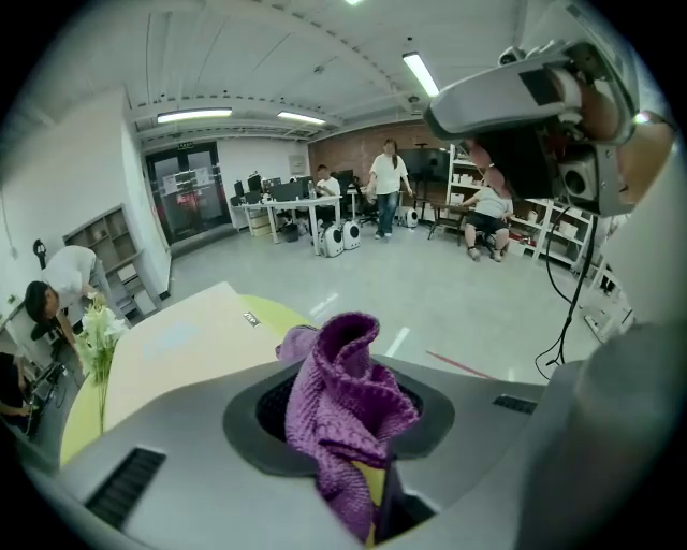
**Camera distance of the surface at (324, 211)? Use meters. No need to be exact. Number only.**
2.46

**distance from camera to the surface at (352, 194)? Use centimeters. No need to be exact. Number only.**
397

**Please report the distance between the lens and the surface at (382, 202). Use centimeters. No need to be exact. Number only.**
250

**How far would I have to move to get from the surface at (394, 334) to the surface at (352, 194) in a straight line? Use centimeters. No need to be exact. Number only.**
384

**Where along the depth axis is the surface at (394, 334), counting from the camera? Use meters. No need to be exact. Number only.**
1.07

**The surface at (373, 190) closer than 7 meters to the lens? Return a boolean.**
true

